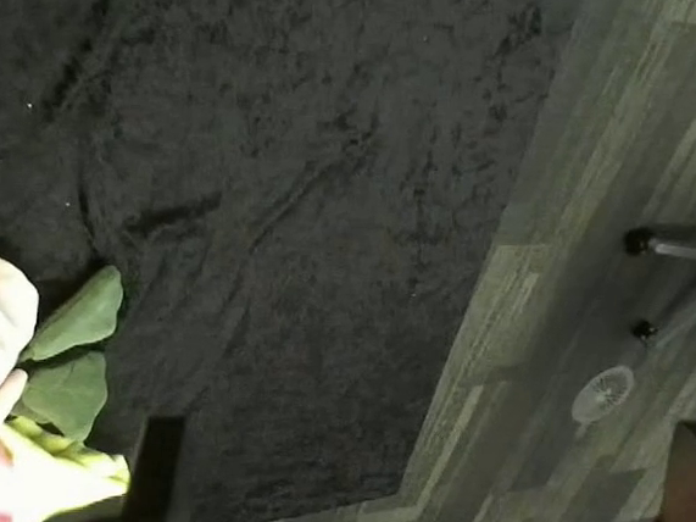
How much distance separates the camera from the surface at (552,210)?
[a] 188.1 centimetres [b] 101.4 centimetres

a

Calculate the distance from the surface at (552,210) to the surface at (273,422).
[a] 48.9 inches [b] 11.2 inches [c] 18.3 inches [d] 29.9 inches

a

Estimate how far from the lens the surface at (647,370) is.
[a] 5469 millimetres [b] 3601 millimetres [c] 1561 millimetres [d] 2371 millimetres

d

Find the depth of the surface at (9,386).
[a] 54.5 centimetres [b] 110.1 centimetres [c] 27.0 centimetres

a

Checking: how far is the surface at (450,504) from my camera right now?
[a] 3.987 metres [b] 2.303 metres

b

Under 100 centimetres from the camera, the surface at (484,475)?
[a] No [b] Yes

a

